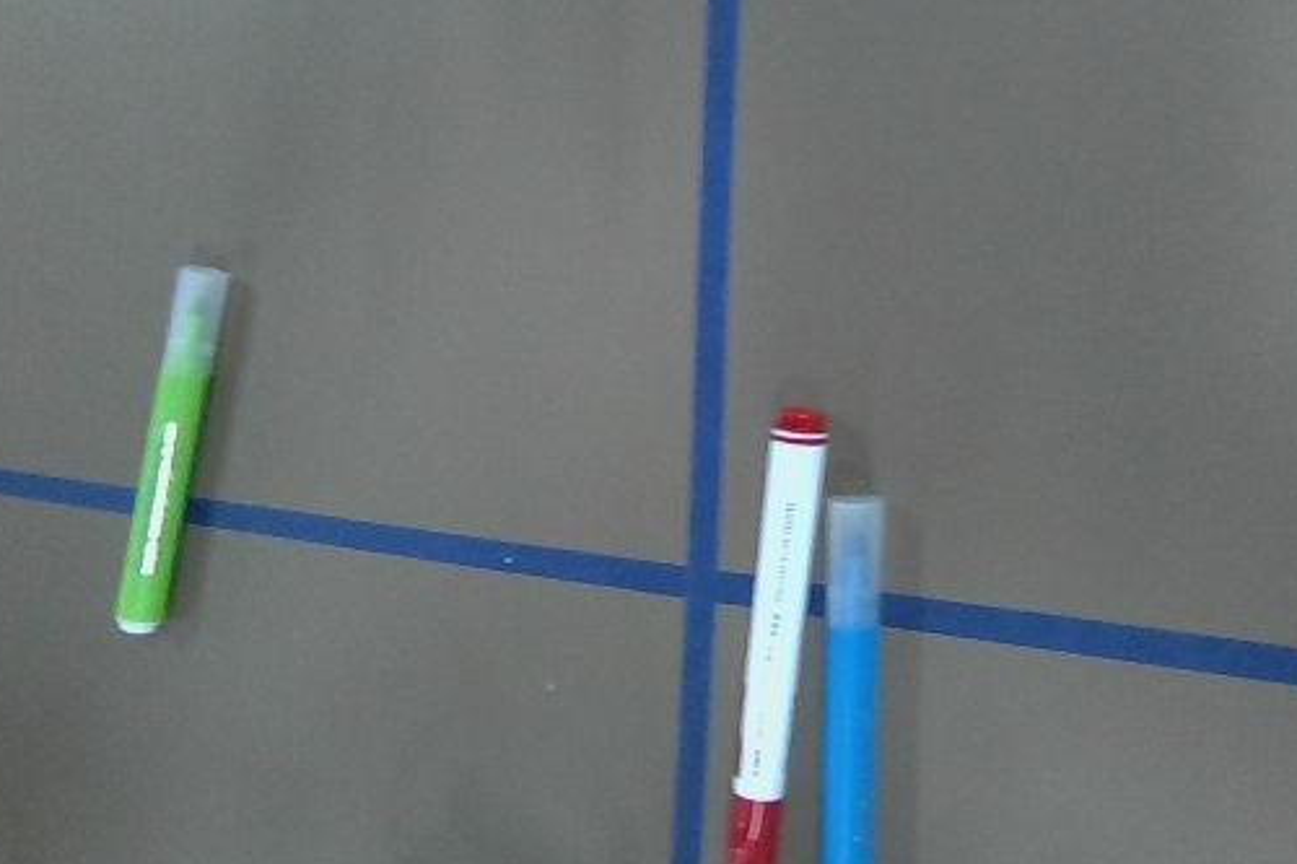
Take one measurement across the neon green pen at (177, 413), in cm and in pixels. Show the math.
Actual size ~ 13.2 cm
Edge pixels: (137, 631), (205, 269)
Apparent size = sqrt((205 - 137)**2 + (631 - 269)**2) = 368 px
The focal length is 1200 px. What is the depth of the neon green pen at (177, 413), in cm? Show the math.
Distance = focal length * actual size / apparent size = 1200 * 13.2 / 368 = 43.0 cm
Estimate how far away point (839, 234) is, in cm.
34.1
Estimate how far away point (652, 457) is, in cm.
36.5
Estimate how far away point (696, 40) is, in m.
0.351
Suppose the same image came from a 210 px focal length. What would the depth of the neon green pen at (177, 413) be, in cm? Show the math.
Distance = focal length * actual size / apparent size = 210 * 13.2 / 368 = 7.5 cm
